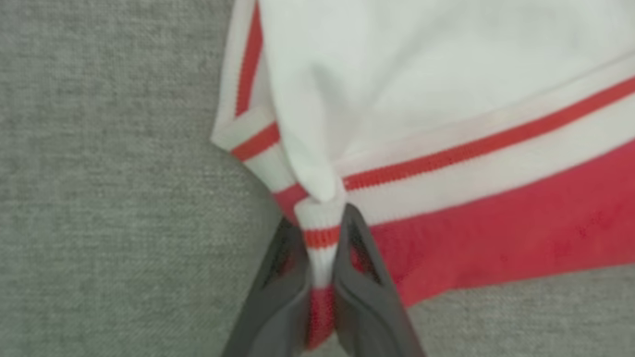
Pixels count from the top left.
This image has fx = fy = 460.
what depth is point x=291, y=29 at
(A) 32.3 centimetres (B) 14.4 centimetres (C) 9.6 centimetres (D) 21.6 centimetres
(C) 9.6 centimetres
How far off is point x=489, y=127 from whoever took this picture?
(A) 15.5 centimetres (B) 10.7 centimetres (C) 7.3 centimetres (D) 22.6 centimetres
(B) 10.7 centimetres
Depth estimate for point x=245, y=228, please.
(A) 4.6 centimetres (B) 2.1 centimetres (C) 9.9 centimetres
(C) 9.9 centimetres
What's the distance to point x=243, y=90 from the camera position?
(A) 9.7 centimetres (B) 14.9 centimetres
(A) 9.7 centimetres
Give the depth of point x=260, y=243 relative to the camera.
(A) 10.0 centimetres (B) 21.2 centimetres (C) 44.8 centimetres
(A) 10.0 centimetres
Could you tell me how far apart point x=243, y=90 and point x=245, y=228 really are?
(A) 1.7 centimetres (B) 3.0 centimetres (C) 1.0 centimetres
(B) 3.0 centimetres
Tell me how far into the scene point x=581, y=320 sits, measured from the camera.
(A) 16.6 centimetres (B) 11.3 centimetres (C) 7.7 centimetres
(B) 11.3 centimetres
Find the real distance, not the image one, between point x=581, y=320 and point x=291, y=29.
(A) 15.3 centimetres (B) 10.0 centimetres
(B) 10.0 centimetres
